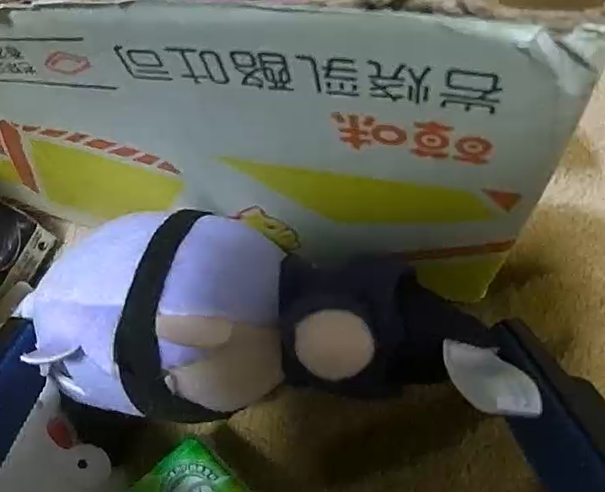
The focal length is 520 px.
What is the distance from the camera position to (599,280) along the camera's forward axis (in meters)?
0.143

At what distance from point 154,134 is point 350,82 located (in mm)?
43

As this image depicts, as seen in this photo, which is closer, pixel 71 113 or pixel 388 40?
pixel 388 40

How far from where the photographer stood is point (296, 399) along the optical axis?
145 millimetres

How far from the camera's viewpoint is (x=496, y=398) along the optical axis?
89mm

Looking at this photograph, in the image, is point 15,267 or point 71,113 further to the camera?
point 15,267

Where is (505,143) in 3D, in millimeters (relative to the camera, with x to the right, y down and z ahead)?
(30, -14, 72)

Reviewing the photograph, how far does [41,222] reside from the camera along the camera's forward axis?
17.4 centimetres

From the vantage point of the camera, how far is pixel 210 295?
9.5 centimetres

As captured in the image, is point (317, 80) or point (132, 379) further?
point (132, 379)

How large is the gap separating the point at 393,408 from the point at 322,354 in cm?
6.0

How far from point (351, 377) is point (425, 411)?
56 millimetres

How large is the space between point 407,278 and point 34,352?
0.080m

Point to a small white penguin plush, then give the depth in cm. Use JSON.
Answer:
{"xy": [66, 474], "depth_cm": 11.5}

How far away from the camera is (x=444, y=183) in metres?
0.087

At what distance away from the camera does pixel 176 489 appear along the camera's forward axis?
0.112 metres

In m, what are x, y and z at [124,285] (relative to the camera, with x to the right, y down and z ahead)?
(-0.033, 0.008, 0.094)

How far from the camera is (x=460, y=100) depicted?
6.5cm
